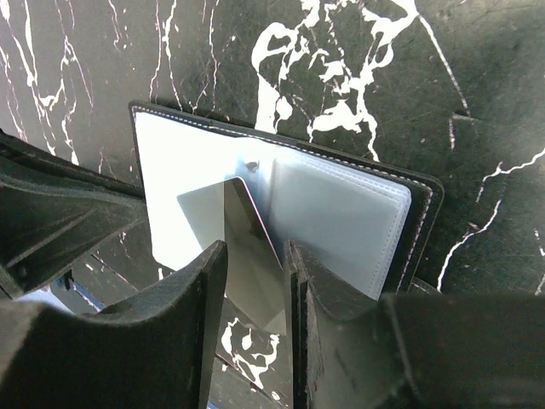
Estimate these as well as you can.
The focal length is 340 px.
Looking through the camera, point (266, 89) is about one hundred thirty-eight millimetres away.
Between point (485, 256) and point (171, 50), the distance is one hundred fifty-eight millimetres.
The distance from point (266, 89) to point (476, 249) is ninety-nine millimetres.
